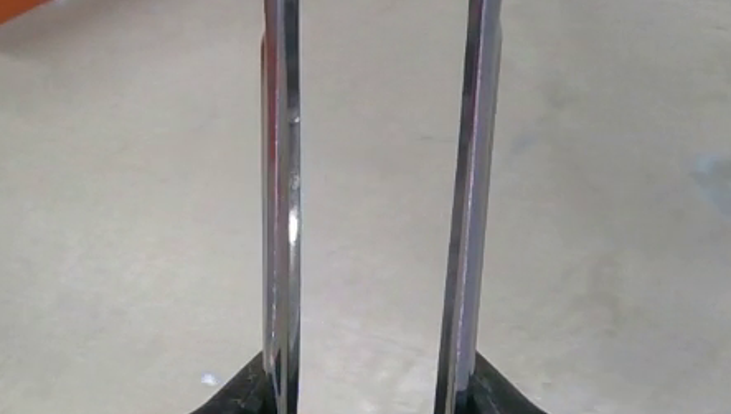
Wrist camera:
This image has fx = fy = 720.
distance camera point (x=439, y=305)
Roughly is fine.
30 cm

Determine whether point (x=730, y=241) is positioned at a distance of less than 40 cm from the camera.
yes

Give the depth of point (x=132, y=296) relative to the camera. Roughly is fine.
30 cm

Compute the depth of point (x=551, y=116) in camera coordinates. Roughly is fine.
28 cm

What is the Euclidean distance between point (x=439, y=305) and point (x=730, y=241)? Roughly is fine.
12 cm

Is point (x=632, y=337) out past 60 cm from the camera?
no

